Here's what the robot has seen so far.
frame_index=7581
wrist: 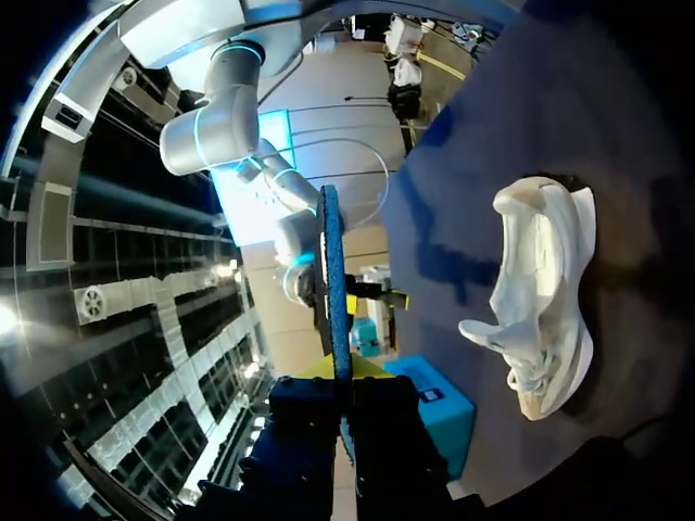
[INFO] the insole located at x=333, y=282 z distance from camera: 3.7 in
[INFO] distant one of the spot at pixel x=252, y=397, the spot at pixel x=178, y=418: the spot at pixel x=252, y=397
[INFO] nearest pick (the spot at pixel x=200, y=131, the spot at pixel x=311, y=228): the spot at pixel x=200, y=131
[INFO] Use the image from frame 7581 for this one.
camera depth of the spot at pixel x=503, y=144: 9.7 in
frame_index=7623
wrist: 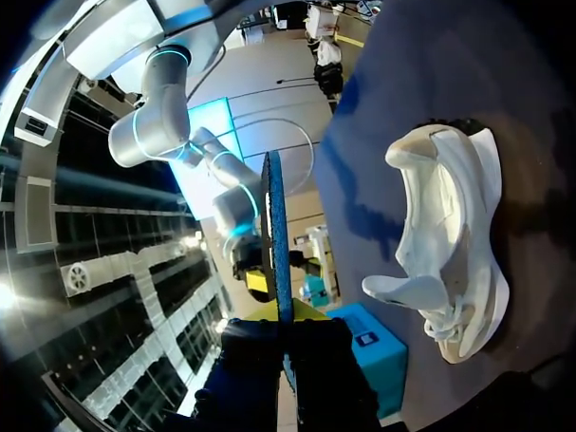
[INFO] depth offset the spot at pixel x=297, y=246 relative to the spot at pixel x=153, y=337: -29.3 in
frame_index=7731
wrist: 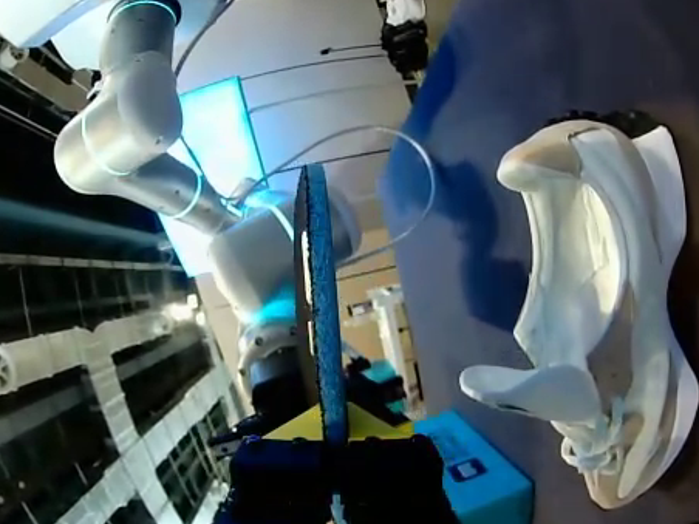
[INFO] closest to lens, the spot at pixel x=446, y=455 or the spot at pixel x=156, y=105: the spot at pixel x=156, y=105
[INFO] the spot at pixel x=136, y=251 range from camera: 171.0 in
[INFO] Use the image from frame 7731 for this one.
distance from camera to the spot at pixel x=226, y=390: 217.9 in
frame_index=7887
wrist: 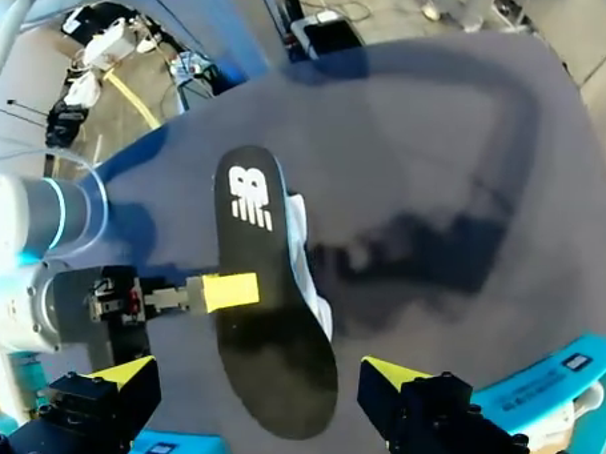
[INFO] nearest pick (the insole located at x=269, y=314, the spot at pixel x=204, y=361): the insole located at x=269, y=314
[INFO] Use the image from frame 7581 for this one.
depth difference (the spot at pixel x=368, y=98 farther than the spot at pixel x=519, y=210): 71.5 in
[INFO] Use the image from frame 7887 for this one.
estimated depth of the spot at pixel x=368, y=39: 49.7 in
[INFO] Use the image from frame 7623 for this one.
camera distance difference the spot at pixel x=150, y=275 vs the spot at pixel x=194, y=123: 81.6 in
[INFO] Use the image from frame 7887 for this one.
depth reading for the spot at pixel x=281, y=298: 8.1 in
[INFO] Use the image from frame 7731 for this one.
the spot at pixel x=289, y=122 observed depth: 84.5 in
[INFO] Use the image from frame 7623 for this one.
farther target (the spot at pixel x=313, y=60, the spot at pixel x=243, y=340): the spot at pixel x=313, y=60
